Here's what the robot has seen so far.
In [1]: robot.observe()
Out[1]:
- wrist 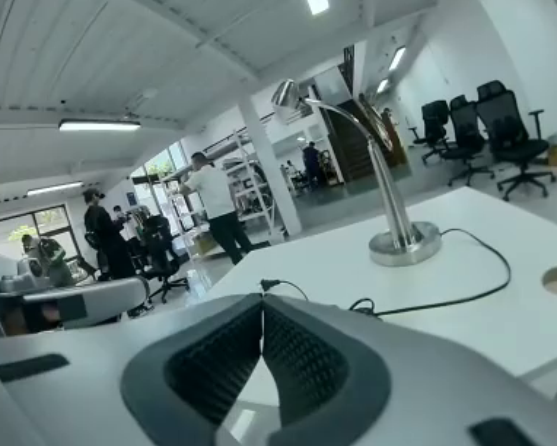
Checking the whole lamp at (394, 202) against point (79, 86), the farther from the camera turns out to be point (79, 86).
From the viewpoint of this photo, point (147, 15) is 1.2 m away.
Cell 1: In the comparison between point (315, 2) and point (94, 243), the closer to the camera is point (315, 2).
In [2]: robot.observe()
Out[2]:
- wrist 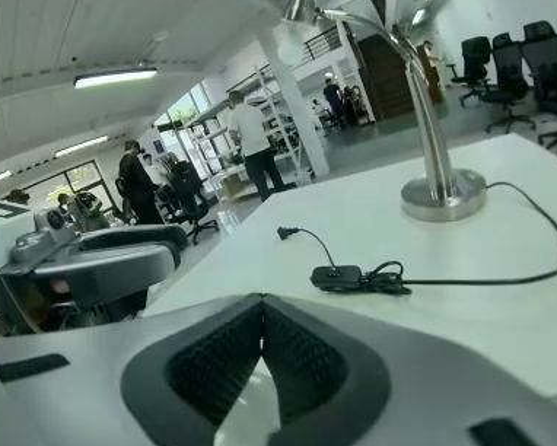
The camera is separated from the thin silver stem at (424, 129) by 0.3 m.
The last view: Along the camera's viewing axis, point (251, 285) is 0.4 m out.
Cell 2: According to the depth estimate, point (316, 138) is 3.4 m from the camera.
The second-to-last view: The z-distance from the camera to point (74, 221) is 4.0 m.
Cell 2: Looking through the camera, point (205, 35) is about 2.6 m away.
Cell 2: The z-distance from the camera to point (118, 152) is 4.5 m.
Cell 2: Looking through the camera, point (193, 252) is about 3.0 m away.
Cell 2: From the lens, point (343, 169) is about 3.4 m away.
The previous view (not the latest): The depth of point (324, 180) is 4.9 m.
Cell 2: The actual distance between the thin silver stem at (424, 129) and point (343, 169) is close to 3.3 m.
